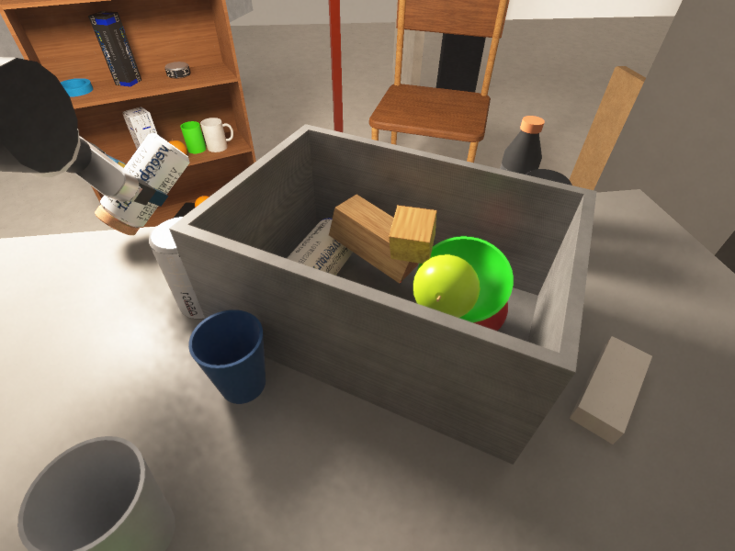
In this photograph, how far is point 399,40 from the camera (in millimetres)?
1700

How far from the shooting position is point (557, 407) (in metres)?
0.461

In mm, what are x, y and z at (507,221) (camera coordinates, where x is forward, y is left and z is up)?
(524, -178, 68)

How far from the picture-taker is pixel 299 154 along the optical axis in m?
0.560

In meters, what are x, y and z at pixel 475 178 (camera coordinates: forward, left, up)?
(0.504, -0.132, 0.118)

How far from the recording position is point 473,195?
520 mm

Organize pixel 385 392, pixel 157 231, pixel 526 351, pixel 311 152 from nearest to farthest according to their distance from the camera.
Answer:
pixel 526 351
pixel 385 392
pixel 157 231
pixel 311 152

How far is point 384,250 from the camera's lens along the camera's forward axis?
516 mm

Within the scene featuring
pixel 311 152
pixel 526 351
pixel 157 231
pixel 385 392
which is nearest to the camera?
pixel 526 351

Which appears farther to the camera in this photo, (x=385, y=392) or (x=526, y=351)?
(x=385, y=392)

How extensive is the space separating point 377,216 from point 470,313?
176 millimetres

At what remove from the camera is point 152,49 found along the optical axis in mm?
1516

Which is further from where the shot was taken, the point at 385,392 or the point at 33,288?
the point at 33,288

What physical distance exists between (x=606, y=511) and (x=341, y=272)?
1.343 ft

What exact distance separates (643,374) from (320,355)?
1.186ft

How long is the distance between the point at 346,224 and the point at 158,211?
1656 millimetres

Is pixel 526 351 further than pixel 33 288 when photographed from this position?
No

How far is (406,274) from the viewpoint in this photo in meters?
0.532

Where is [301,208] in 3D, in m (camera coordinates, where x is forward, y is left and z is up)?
(0.614, 0.098, 0.099)

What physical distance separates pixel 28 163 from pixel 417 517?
470mm

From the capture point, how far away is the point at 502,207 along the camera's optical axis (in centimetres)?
51.4

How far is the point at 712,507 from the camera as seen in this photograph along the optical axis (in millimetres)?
390

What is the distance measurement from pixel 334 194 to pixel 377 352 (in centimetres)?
30.6
